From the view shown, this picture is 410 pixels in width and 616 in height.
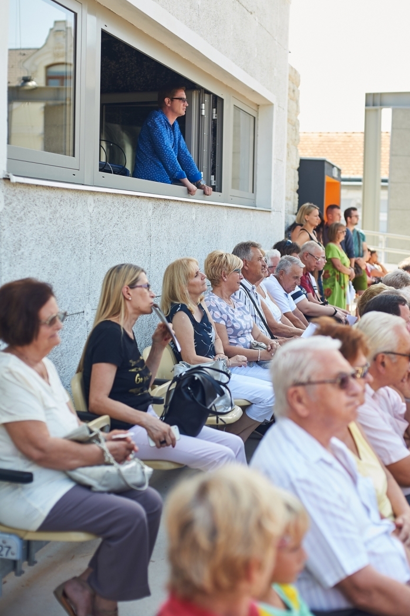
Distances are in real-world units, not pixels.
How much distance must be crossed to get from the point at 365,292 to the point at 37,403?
2749 mm

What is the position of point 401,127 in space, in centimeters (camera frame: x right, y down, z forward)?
(527, -484, 1821)

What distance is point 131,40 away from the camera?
495cm

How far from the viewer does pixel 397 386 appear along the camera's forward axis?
294 centimetres

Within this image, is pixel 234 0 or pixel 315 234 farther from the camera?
pixel 315 234

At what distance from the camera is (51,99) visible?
401cm

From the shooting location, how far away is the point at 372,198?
17372mm

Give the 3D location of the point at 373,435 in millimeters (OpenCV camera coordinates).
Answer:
(649, 493, 2626)

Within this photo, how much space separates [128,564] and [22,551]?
1.21 feet

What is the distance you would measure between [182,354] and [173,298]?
15.4 inches

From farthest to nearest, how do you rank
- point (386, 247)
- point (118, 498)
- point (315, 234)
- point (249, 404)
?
point (386, 247) > point (315, 234) > point (249, 404) > point (118, 498)

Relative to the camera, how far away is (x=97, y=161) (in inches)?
177

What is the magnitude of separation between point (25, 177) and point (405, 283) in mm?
3055

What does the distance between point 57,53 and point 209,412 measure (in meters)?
2.29

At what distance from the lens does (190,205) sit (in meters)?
5.82

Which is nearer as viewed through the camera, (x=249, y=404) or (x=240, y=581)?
(x=240, y=581)

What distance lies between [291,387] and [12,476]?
3.28 feet

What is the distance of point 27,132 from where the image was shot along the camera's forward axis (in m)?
3.74

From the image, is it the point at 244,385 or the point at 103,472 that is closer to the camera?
the point at 103,472

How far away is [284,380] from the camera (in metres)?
2.01

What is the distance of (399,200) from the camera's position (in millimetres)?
18386

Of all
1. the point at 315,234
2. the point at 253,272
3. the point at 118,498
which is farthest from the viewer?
the point at 315,234

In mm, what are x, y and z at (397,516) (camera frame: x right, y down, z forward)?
(689, 745, 2429)
